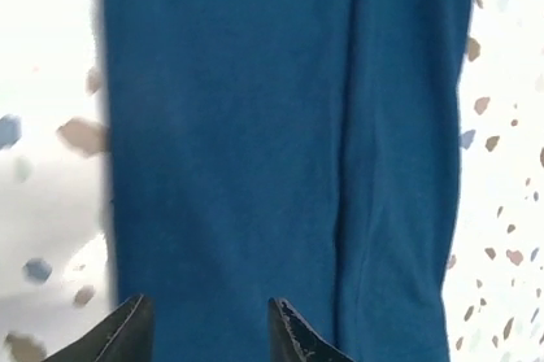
<question>Range to the navy cloth seen at (287, 40)?
1: 11 cm
2: 16 cm
3: 23 cm</question>
<answer>3</answer>
<question>Give me the side offset to the navy cloth seen at (287, 40), measured from the fingertips.
1: left by 3 cm
2: right by 3 cm</question>
<answer>2</answer>
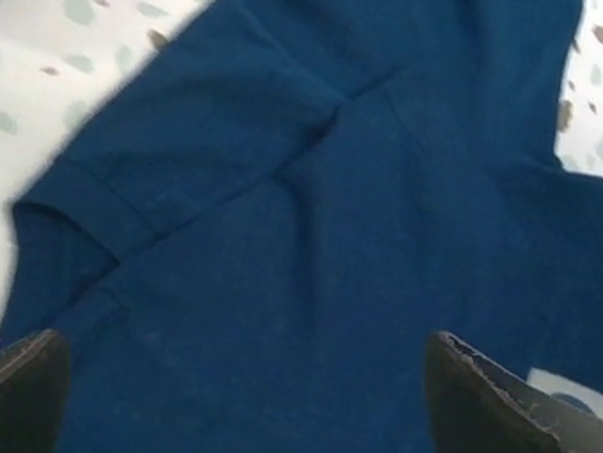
<question>Range to the navy cloth seen at (327, 182)?
1: 58 cm
2: 99 cm
3: 20 cm
4: 34 cm</question>
<answer>4</answer>
<question>Give me the side offset to the navy cloth seen at (327, 182), measured from the fingertips.
1: right by 3 cm
2: left by 3 cm</question>
<answer>1</answer>
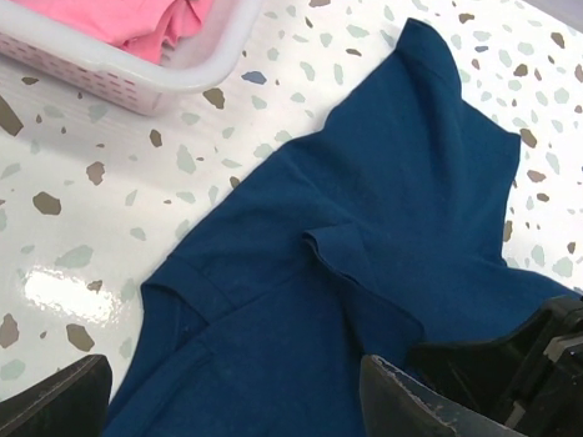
<question>Range to the navy cloth seen at (356, 246)?
1: 37 cm
2: 20 cm</question>
<answer>1</answer>
<question>Give me the side offset to the navy cloth seen at (356, 246), measured from the fingertips.
1: right by 8 cm
2: left by 8 cm</question>
<answer>1</answer>
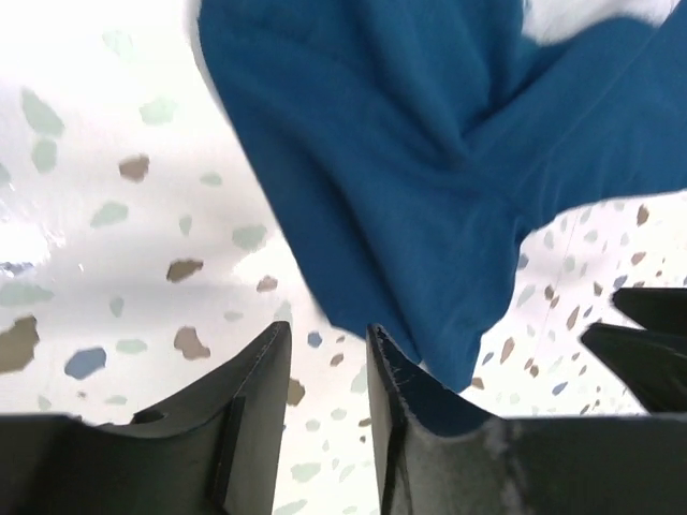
<question>Range to the navy cloth seen at (413, 134)?
1: 12 cm
2: 20 cm</question>
<answer>2</answer>
<question>Give me the side offset to the navy cloth seen at (413, 134), measured from the fingertips.
1: right by 4 cm
2: left by 4 cm</question>
<answer>1</answer>
